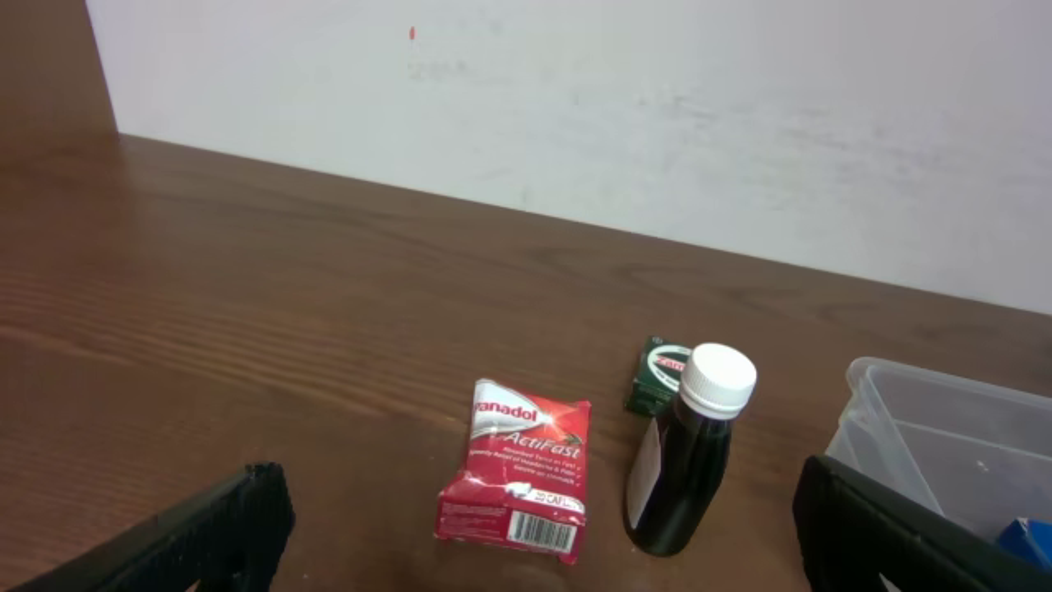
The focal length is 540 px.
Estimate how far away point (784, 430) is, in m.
0.374
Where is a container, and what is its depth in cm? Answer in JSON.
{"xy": [944, 434], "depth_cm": 28.6}
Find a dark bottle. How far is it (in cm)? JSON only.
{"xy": [684, 449], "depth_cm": 23.8}
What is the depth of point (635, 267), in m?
0.547
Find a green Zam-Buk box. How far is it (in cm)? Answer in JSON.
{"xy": [663, 360], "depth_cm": 37.1}
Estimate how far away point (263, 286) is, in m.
0.420
